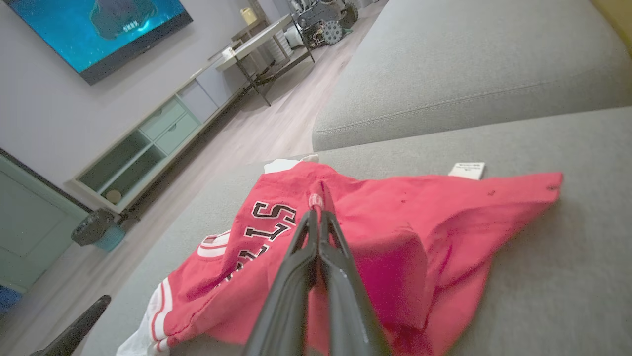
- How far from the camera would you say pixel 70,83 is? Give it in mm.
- It's 1701 mm away.
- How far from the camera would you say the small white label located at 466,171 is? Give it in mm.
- It's 241 mm away.
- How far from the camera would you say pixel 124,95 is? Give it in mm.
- It's 1983 mm away.
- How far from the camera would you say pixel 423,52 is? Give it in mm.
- It's 493 mm away.
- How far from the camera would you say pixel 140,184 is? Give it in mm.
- It's 1835 mm away.
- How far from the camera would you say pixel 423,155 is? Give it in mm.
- It's 290 mm away.
